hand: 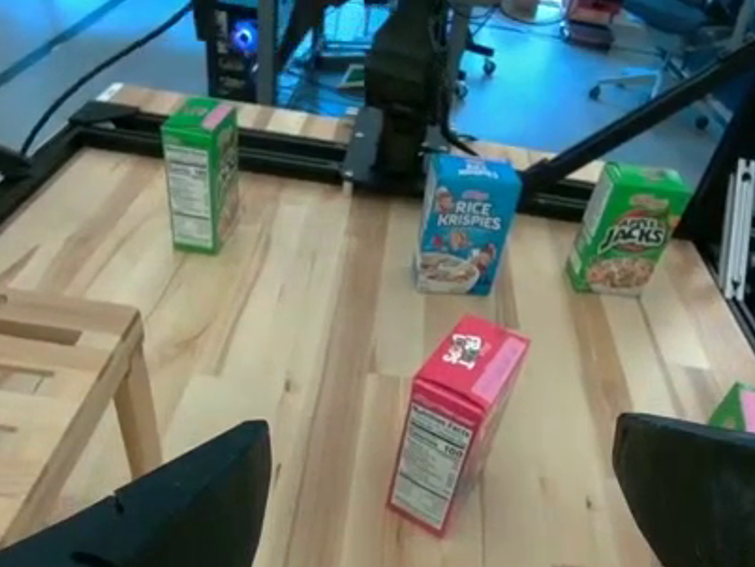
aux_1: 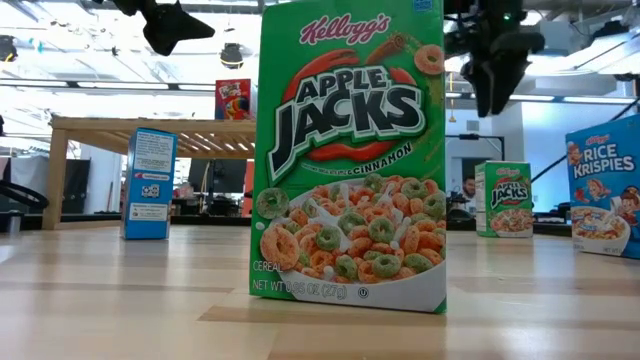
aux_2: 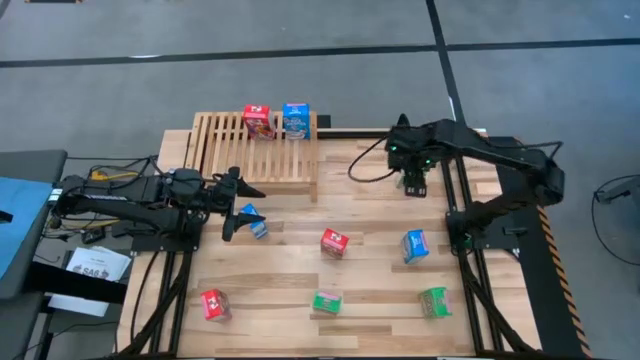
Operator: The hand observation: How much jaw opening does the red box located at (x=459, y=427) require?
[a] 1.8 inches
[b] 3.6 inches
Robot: a
